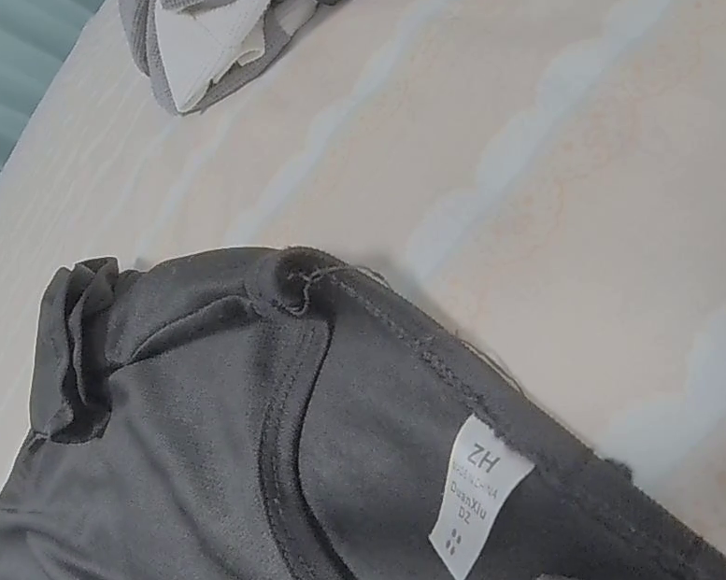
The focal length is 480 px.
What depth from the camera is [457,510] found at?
0.102 m

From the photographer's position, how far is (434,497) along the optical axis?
0.106m

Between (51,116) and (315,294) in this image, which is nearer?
(315,294)

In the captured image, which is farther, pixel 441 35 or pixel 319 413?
pixel 441 35

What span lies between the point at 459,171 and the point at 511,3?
0.224 feet

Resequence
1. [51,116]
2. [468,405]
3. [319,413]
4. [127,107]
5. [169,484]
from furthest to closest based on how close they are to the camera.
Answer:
[51,116] → [127,107] → [169,484] → [319,413] → [468,405]

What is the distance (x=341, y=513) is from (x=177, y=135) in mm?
247

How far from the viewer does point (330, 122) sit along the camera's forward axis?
18.9cm

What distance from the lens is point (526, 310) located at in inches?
4.50

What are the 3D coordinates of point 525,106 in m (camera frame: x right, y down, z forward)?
(0.047, -0.053, 0.135)

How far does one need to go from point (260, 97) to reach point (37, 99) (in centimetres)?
144.2

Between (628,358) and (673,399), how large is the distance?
0.041 feet

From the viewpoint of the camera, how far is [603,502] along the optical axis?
0.085 metres

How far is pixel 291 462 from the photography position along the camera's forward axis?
13.3 centimetres

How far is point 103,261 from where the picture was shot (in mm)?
236

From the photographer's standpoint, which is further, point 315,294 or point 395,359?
point 315,294

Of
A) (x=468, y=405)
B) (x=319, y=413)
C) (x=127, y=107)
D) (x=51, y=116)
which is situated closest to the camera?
(x=468, y=405)

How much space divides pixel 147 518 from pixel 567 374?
16.0cm

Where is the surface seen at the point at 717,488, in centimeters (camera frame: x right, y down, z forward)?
(6.8, 3.5, 7.7)

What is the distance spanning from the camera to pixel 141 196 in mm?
284

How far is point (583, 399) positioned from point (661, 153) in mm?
61

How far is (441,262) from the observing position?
0.439 ft

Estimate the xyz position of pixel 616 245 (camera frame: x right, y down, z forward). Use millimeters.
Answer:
(58, -11, 107)
